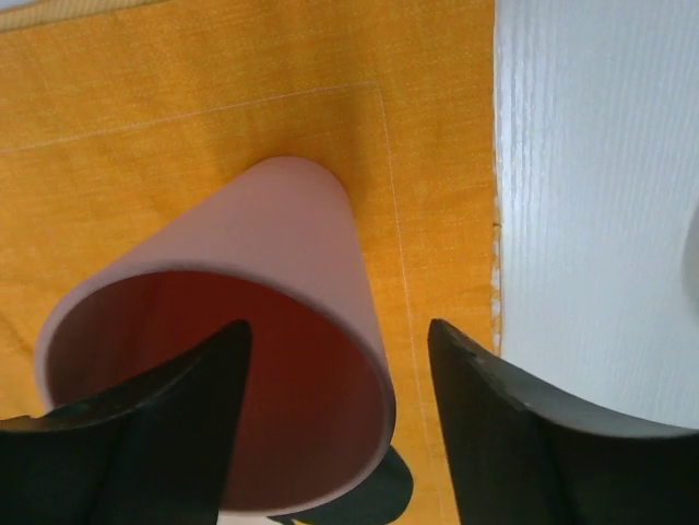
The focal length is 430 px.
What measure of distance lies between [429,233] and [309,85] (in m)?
0.09

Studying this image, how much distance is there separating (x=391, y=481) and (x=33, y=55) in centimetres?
33.8

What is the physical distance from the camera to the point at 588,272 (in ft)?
0.75

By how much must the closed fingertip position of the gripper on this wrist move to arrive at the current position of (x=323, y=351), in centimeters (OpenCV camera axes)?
(-0.6, 1.3, 1.6)

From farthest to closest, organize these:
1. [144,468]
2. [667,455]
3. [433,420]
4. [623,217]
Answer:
[433,420] → [623,217] → [144,468] → [667,455]

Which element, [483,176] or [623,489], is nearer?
[623,489]

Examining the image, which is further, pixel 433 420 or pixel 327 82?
pixel 433 420

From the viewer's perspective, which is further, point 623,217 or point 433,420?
point 433,420

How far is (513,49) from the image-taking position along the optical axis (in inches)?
6.86

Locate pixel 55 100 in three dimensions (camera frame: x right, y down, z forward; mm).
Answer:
(-131, -74, 188)

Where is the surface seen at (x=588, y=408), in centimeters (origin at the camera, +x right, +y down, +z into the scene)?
(4.3, 2.5, 7.6)

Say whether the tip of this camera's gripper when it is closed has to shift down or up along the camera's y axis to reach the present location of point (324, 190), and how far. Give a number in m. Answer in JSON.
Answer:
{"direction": "up", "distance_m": 0.050}

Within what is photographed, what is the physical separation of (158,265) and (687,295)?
0.883ft

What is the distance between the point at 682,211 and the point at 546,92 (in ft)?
0.31

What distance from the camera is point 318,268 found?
0.340 ft

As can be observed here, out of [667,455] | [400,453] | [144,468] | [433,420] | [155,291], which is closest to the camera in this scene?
[667,455]

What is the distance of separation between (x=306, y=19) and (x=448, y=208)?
10.4 cm

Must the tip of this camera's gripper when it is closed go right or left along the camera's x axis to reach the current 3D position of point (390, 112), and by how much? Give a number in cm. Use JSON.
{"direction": "right", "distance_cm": 2.2}

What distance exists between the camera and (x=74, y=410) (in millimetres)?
72

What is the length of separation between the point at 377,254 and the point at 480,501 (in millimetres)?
143

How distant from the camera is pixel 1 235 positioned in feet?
0.73

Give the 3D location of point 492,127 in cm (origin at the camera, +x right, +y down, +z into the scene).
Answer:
(6.3, -6.1, 18.9)

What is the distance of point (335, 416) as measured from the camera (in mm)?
138

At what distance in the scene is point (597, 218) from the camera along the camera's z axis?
211 mm

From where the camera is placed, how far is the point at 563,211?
21.0 centimetres

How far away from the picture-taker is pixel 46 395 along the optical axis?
0.10m

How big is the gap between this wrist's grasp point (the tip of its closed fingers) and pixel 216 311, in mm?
57
